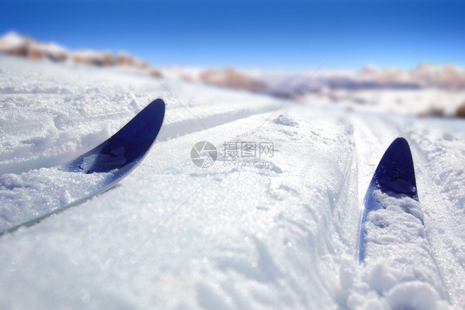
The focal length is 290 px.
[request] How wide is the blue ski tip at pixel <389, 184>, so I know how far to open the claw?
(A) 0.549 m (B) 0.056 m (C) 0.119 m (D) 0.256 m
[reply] (B)
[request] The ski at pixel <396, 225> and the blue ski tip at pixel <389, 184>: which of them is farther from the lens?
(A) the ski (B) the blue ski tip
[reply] (B)
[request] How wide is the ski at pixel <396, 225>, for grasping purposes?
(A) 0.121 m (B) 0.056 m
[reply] (B)
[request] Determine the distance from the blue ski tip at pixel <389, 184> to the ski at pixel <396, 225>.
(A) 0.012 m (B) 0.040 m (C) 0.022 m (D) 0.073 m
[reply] (D)
